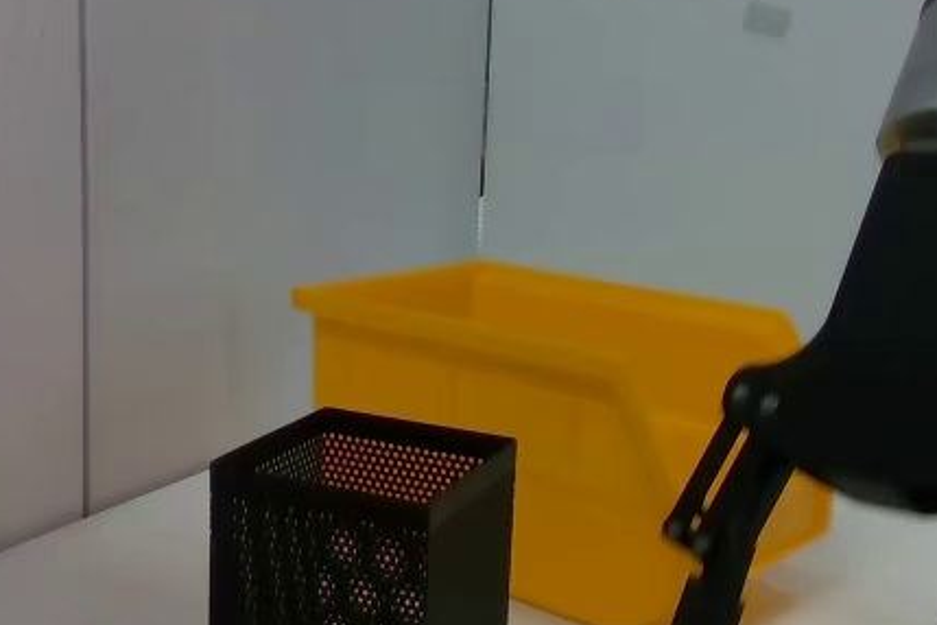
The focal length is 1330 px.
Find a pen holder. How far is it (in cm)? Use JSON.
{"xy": [359, 610], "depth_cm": 38.0}
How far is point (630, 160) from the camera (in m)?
0.933
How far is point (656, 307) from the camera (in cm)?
64.5
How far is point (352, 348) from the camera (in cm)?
59.8
